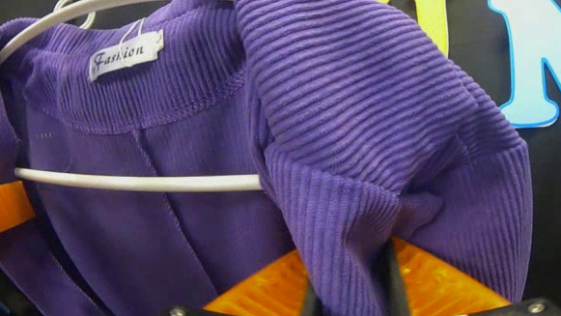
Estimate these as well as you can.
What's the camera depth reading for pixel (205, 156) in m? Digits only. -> 0.156
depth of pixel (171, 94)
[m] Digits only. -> 0.146
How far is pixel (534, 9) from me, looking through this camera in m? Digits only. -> 0.361
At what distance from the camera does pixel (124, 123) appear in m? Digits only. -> 0.158
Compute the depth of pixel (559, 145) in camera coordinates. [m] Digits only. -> 0.373
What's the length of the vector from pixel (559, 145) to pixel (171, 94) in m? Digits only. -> 0.575
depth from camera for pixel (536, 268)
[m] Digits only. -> 0.413
